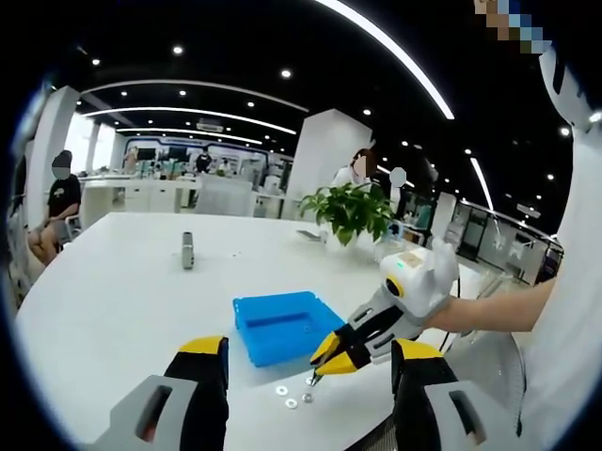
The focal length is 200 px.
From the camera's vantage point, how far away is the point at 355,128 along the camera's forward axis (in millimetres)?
2994

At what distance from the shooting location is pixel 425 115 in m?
2.256

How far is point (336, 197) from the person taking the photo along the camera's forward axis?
2.570ft

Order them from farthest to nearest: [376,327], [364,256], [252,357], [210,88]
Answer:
[210,88] → [364,256] → [252,357] → [376,327]

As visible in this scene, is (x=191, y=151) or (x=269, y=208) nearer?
(x=269, y=208)

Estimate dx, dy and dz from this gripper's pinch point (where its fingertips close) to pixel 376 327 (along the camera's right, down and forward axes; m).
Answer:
(0.075, 0.043, 0.100)

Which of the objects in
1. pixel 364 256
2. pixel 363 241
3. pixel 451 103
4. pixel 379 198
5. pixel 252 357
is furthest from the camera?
pixel 451 103

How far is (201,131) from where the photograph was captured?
4044 mm

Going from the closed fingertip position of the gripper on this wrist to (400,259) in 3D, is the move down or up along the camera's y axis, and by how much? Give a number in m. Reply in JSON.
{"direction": "up", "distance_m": 0.042}

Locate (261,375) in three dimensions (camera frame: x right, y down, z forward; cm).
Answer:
(-7.3, 19.2, 23.7)

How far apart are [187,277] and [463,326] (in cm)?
55.1

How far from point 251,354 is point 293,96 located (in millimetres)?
3900

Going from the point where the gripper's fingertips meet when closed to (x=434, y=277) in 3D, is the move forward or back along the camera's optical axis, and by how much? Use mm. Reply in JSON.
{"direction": "forward", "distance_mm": 44}

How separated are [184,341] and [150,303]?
0.126 metres

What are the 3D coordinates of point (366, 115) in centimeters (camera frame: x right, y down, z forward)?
(98.1, -231.7, 293.8)

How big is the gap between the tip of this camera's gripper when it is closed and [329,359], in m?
0.129

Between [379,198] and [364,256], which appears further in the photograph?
[364,256]

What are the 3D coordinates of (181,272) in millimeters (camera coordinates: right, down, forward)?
(-334, 75, 424)

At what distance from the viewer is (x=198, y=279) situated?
0.424 m

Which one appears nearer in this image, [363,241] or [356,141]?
[363,241]

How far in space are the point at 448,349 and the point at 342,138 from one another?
329.6 cm

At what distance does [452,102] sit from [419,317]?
2.769 meters

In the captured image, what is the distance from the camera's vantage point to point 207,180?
144.1 centimetres

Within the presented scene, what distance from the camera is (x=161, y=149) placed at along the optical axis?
3.652m

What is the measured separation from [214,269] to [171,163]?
5222 millimetres

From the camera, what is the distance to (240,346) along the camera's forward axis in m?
0.280

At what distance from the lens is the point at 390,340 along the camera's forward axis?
7.31 inches
